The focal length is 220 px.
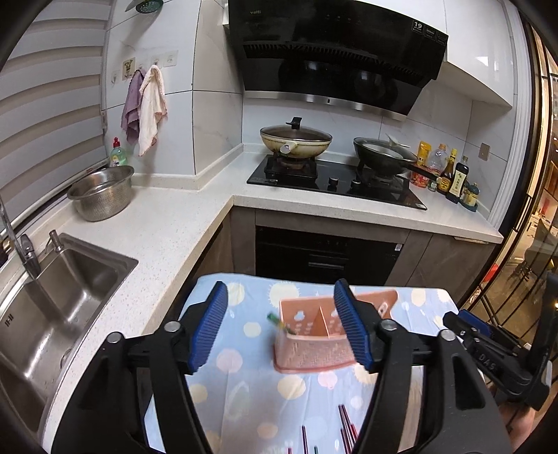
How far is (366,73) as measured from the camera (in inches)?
29.93

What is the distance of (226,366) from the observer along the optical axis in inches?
11.85

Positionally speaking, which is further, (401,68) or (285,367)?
(401,68)

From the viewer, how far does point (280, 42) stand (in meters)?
0.631

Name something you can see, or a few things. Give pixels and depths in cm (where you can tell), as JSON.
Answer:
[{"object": "pink utensil holder", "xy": [310, 335]}, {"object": "steel sink", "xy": [52, 297]}, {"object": "metal bowl", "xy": [103, 196], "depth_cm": 49.1}, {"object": "dotted blue tablecloth", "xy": [244, 367], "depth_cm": 30.5}, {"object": "green-handled utensil", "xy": [279, 321]}]

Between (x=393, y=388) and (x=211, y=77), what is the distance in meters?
0.895

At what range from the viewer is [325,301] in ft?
0.931

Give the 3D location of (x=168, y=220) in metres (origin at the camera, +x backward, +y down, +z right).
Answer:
(-0.555, -0.018, -0.315)

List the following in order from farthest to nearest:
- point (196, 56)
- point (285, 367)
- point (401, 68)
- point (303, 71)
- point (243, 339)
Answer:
point (303, 71) > point (401, 68) > point (196, 56) > point (243, 339) > point (285, 367)

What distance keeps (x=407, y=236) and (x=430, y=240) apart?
0.389 feet

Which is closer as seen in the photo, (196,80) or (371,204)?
(196,80)

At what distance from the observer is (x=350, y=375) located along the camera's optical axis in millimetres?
297

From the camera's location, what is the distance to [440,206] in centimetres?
81.3

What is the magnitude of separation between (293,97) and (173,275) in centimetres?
100.7

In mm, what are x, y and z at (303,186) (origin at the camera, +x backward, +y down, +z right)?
(-809, -154, 93)

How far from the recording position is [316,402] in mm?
258

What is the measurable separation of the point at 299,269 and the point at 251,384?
62.6cm

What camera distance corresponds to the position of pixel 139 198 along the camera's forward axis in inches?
25.77
